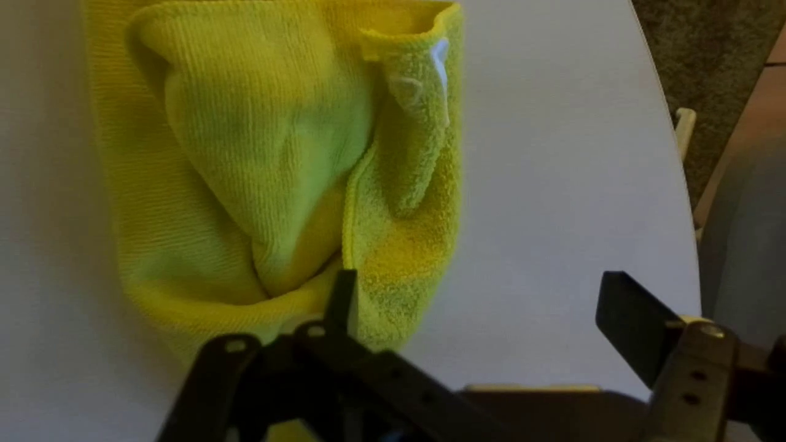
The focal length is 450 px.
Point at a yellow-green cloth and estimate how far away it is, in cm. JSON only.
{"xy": [277, 111], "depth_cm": 16.5}
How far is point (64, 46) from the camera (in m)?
0.174
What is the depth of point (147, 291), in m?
0.182
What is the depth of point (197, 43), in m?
0.150
